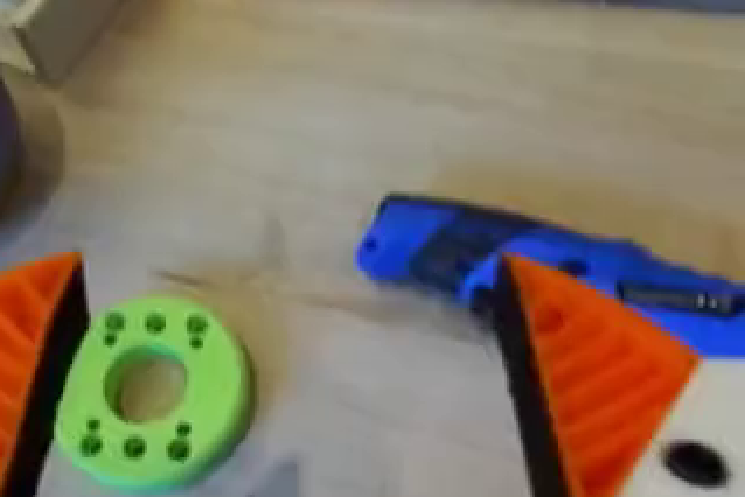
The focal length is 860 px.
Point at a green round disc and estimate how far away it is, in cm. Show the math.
Position in the image: (157, 453)
Opposite edges: (131, 489), (187, 301)
Span in the image = √((187 − 131)² + (489 − 301)²) = 196 px
Actual span ≈ 8.6 cm
Depth = focal length × actual span ÷ span in the image = 860 × 8.6 ÷ 196 = 37.7 cm
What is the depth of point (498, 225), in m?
0.37
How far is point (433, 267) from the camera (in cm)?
37.5
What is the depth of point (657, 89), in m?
0.44
